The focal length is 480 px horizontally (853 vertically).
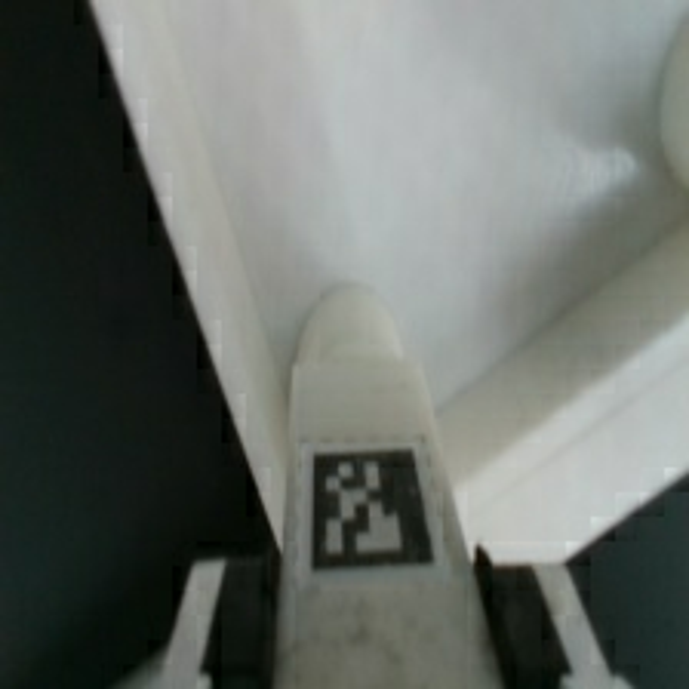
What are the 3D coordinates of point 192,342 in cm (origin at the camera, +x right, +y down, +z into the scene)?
(-4.7, 0.1, 14.5)

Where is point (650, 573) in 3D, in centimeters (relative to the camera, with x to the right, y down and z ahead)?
(11.1, 4.9, 17.9)

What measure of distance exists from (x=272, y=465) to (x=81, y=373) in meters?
0.064

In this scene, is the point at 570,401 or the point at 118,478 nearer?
the point at 570,401

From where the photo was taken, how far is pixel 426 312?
0.485 ft

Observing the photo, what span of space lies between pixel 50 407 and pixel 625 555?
194 millimetres

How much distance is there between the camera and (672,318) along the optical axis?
13.1cm

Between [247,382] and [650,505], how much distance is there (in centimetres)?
14.4

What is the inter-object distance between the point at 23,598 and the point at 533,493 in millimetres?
161

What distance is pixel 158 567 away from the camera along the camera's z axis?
16.1 centimetres

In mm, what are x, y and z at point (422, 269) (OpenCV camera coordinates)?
(22, -12, 145)

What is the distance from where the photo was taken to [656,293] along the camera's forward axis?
0.138m

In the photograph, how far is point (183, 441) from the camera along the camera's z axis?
0.152m

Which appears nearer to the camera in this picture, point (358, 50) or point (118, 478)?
point (358, 50)

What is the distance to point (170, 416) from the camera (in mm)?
150

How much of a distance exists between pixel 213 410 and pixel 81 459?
0.136 ft

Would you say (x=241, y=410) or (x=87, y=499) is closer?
(x=241, y=410)

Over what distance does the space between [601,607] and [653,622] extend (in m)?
0.024

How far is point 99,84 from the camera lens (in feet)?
0.421

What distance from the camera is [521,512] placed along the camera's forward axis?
0.136 m

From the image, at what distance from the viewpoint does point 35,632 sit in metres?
0.162
